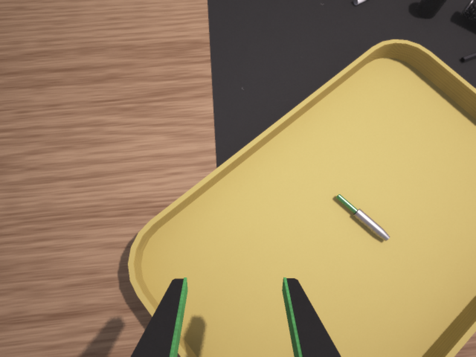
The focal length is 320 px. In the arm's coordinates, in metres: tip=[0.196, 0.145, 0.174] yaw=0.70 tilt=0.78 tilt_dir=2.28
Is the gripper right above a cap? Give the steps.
Cap: pixel (429, 8)
Spot straight below the gripper: (233, 282)
Gap right in the picture: about 0.176 m
Gap up in the picture: about 0.235 m
Picture right, in the arm's axes = (cos(yaw), sin(yaw)) = (cos(0.70), sin(0.70)) = (0.765, 0.644)
Picture up, in the arm's axes = (-sin(yaw), cos(yaw)) = (-0.644, 0.765)
Move = gap right * picture right + gap up * picture up = 0.176 * (0.765, 0.644) + 0.235 * (-0.644, 0.765) = (-0.017, 0.293) m
New position = tip + move = (0.196, 0.145) + (-0.017, 0.293) = (0.179, 0.438) m
Distance to move = sqrt((-0.017)^2 + 0.293^2) = 0.293 m
Lined up (within 0.02 m)? 0.293 >= 0.02, so no
